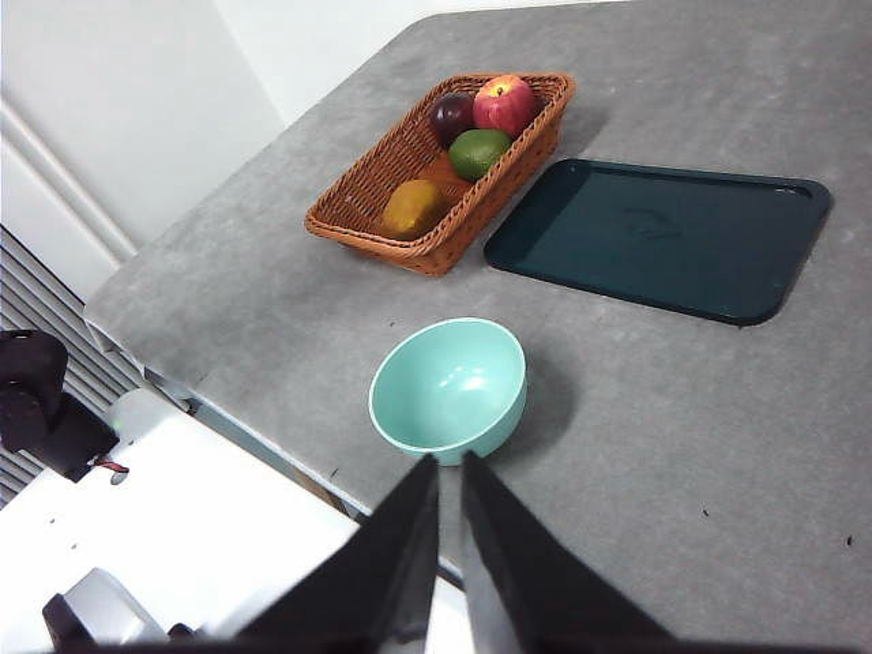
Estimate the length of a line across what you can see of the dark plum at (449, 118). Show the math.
Real span ≈ 5.1 cm
Opposite edges: (432, 127), (471, 108)
Span in the image = sqrt((471 - 432)^2 + (127 - 108)^2) = 43 px
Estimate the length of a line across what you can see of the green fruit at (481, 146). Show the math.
Real span ≈ 6.3 cm
Opposite edges: (455, 173), (498, 129)
Span in the image = sqrt((498 - 455)^2 + (173 - 129)^2) = 62 px
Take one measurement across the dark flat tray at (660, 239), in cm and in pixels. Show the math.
Real span ≈ 27.3 cm
Opposite edges: (498, 228), (807, 256)
Span in the image = sqrt((807 - 498)^2 + (256 - 228)^2) = 310 px
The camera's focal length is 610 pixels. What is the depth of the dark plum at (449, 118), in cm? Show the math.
Distance from the camera = focal length * real span / span in the image = 610 * 5.1 / 43 = 72.3 cm
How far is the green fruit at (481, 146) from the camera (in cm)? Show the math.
Distance from the camera = focal length * real span / span in the image = 610 * 6.3 / 62 = 62.0 cm
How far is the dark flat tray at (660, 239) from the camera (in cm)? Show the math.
Distance from the camera = focal length * real span / span in the image = 610 * 27.3 / 310 = 53.7 cm
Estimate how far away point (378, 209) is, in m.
0.71
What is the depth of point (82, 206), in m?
1.42
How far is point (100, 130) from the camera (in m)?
1.40
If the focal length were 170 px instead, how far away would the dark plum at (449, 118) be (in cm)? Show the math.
Distance from the camera = focal length * real span / span in the image = 170 * 5.1 / 43 = 20.2 cm
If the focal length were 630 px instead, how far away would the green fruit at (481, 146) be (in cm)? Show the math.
Distance from the camera = focal length * real span / span in the image = 630 * 6.3 / 62 = 64.0 cm
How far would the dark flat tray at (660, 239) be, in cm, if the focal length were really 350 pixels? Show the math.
Distance from the camera = focal length * real span / span in the image = 350 * 27.3 / 310 = 30.8 cm
